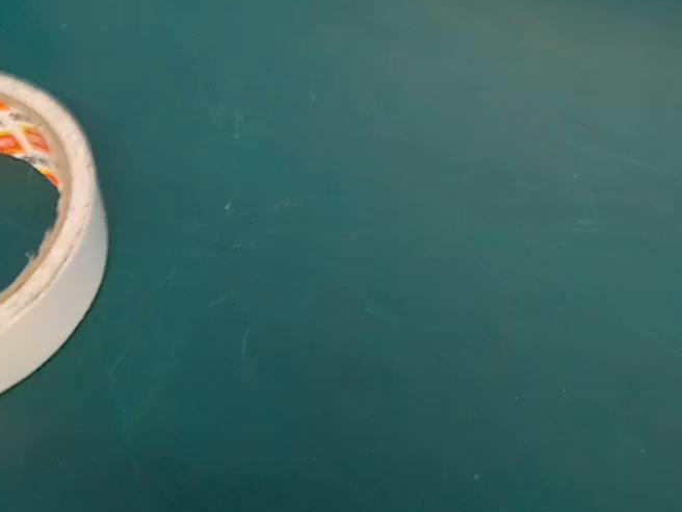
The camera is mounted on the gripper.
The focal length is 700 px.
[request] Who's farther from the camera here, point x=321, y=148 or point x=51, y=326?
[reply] point x=321, y=148
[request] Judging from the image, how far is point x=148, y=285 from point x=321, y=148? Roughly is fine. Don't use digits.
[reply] seven centimetres
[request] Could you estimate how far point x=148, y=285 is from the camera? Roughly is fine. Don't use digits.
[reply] nineteen centimetres
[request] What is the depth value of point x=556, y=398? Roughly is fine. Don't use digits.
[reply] nineteen centimetres
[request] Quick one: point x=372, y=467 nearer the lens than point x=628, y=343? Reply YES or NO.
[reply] YES
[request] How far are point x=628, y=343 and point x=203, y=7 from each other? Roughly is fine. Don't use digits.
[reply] eighteen centimetres
